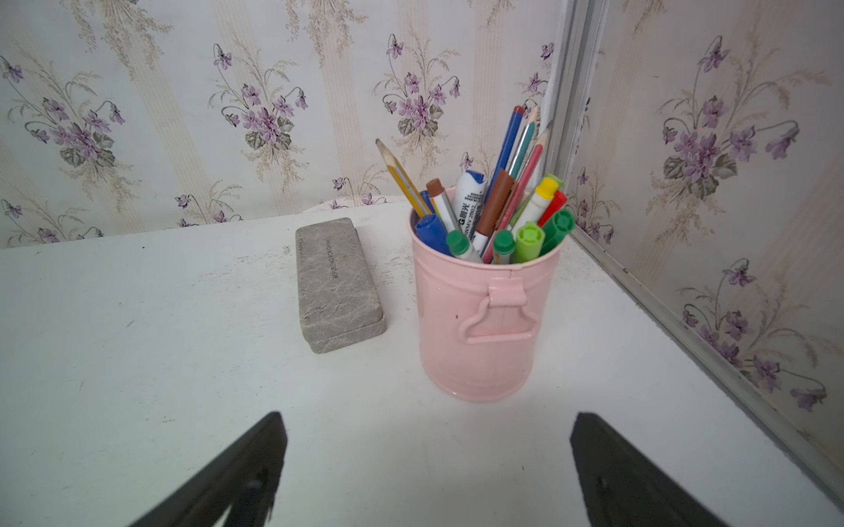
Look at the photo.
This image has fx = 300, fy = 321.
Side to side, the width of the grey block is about 6.5 cm.
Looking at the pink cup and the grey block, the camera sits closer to the pink cup.
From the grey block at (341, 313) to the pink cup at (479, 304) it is 12.7 cm.
